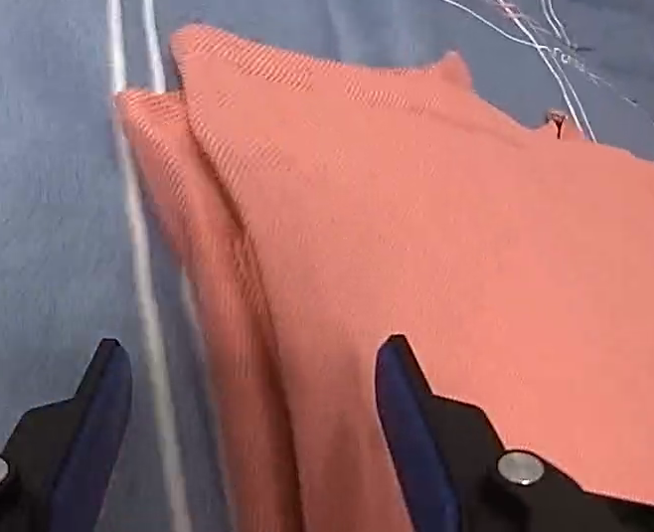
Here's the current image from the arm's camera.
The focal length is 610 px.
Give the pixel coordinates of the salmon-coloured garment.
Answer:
(475, 267)
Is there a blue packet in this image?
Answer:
No
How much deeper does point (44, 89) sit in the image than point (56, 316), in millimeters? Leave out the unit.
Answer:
25
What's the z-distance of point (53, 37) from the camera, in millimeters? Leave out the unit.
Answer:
166
